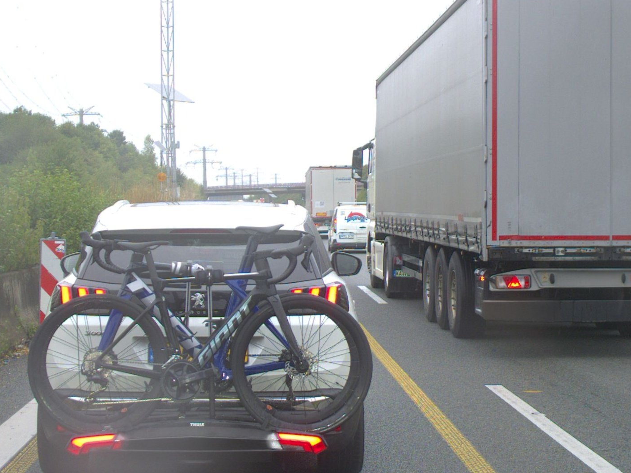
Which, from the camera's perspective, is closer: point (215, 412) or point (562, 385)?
point (215, 412)

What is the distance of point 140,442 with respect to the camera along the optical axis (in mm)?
7203

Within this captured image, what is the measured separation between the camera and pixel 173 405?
23.5 feet

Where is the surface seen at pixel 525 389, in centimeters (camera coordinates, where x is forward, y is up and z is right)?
(1333, -132, 182)

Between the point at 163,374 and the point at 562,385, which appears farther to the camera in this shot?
the point at 562,385

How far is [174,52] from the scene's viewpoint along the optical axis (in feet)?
209

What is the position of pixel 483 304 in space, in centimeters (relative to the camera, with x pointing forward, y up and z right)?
(1761, -77, 193)

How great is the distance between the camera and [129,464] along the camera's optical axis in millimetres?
7202

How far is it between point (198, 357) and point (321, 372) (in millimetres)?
600

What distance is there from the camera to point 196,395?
281 inches

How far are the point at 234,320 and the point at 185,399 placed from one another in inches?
23.1

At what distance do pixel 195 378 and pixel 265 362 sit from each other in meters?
0.76

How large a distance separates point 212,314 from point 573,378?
7.24 meters

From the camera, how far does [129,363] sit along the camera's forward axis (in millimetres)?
7829

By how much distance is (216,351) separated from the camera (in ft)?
22.9

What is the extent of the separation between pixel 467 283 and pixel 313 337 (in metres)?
10.6

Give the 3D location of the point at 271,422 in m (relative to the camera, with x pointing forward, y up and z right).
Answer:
(7.26, -0.88, -0.21)

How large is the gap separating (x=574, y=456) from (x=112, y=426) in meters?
3.54

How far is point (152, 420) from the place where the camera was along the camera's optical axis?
23.7ft

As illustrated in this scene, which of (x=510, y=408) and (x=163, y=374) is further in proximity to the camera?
(x=510, y=408)

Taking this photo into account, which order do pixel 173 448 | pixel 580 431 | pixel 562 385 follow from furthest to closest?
pixel 562 385, pixel 580 431, pixel 173 448

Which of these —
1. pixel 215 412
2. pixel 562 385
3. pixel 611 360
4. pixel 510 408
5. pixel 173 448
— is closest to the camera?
pixel 173 448

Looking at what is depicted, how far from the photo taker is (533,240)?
15.1 m
